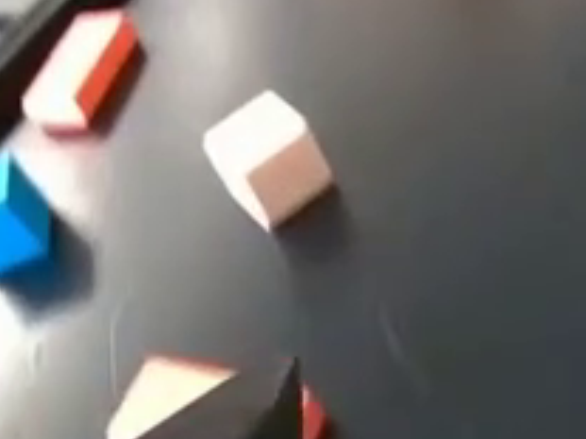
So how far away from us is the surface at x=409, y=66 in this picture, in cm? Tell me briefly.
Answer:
The surface at x=409, y=66 has a depth from the camera of 37.6 cm.
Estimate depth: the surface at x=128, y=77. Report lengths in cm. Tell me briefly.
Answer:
The range from the camera to the surface at x=128, y=77 is 44.7 cm.
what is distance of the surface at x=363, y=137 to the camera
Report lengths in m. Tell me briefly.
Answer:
From the lens, the surface at x=363, y=137 is about 0.358 m away.
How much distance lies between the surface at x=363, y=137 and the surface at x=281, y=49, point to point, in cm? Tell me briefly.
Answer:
As the crow flies, the surface at x=363, y=137 to the surface at x=281, y=49 is 8.1 cm.
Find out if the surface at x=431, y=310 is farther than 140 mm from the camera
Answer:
Yes
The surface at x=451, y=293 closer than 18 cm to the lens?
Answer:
No
